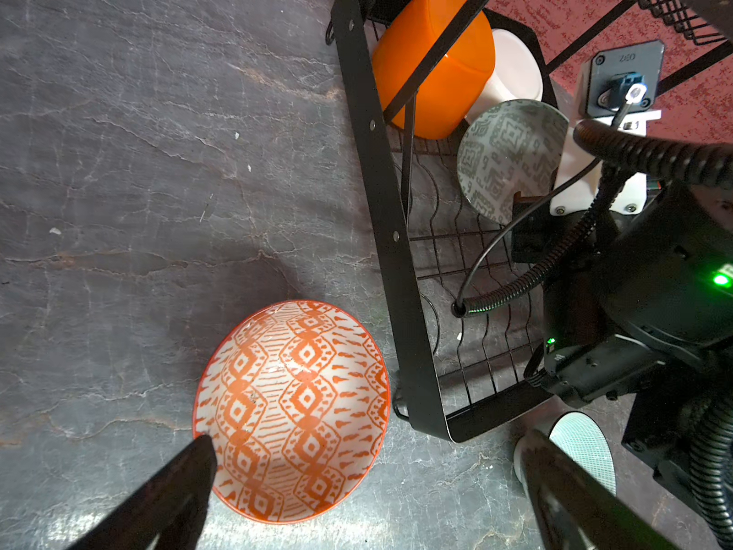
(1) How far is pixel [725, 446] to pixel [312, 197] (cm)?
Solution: 29.7
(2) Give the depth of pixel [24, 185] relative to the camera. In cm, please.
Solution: 20.4
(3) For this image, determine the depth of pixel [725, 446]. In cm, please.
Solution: 13.5
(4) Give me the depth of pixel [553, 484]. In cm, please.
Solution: 7.9
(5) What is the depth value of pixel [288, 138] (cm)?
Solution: 29.5
